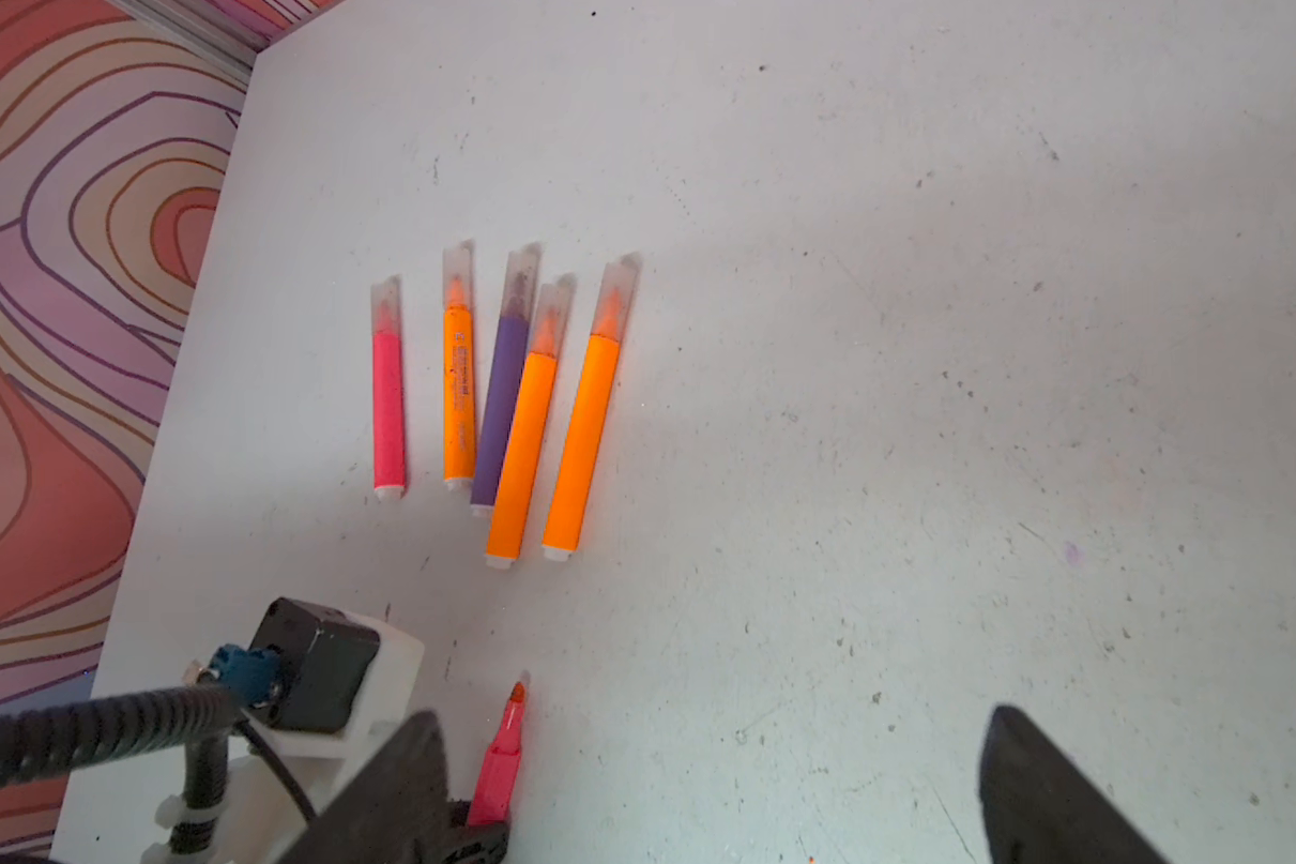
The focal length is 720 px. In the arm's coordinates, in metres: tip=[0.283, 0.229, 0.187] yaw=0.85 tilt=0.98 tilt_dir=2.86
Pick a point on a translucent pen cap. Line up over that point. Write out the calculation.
Translucent pen cap: pixel (524, 262)
Where the gripper would land: (981, 688)
Gap right in the image: about -0.213 m
Gap up in the image: about 0.198 m
Image right, in the arm's axes = (cos(yaw), sin(yaw)) = (cos(0.85), sin(0.85)) = (0.660, 0.751)
Image up, in the arm's axes = (-sin(yaw), cos(yaw)) = (-0.751, 0.660)
Move = gap right * image right + gap up * image up = -0.213 * (0.660, 0.751) + 0.198 * (-0.751, 0.660) = (-0.289, -0.029) m
New position = tip + move = (0.283, 0.229) + (-0.289, -0.029) = (-0.006, 0.200) m
Distance to move = sqrt((-0.289)^2 + (-0.029)^2) = 0.290 m
Lined up to begin with (within 0.02 m)? 0.290 >= 0.02, so no
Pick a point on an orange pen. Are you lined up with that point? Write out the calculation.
Orange pen: pixel (618, 284)
Where the gripper would land: (981, 688)
Gap right in the image: about -0.146 m
Gap up in the image: about 0.168 m
Image right, in the arm's axes = (cos(yaw), sin(yaw)) = (cos(0.85), sin(0.85)) = (0.660, 0.751)
Image up, in the arm's axes = (-sin(yaw), cos(yaw)) = (-0.751, 0.660)
Move = gap right * image right + gap up * image up = -0.146 * (0.660, 0.751) + 0.168 * (-0.751, 0.660) = (-0.223, 0.001) m
New position = tip + move = (0.283, 0.229) + (-0.223, 0.001) = (0.060, 0.230) m
Distance to move = sqrt((-0.223)^2 + 0.001^2) = 0.223 m
Lined up (within 0.02 m)? 0.223 >= 0.02, so no
